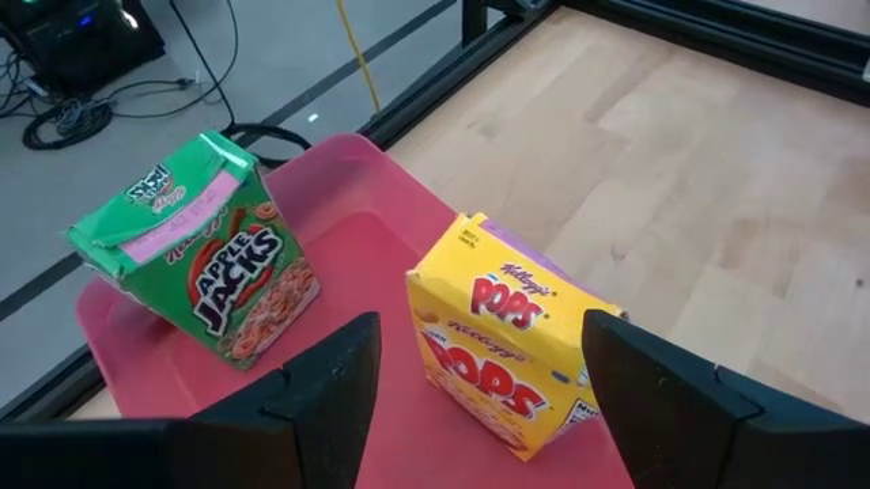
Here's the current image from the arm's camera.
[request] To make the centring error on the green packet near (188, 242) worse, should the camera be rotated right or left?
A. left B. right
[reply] B
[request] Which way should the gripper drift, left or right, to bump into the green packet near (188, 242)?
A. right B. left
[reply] B
